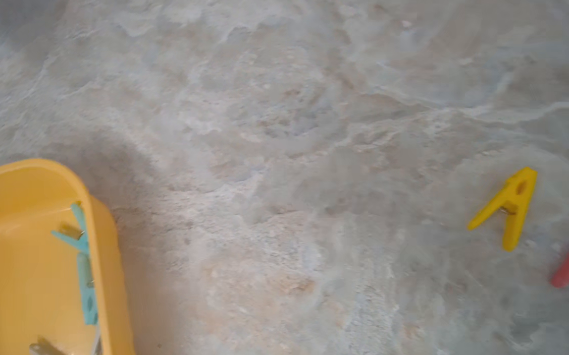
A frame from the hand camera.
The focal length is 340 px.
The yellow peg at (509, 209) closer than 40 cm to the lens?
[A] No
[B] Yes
B
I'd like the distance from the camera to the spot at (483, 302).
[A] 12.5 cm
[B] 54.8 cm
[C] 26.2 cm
C
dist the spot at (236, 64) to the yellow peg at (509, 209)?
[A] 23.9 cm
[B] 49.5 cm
A
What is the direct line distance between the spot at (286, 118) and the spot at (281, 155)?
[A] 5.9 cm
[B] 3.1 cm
B
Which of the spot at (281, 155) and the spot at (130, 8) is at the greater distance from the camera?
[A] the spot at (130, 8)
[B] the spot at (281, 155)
A
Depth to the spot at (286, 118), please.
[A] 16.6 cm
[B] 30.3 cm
B
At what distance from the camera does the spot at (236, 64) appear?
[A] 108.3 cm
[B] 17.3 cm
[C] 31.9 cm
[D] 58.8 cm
C
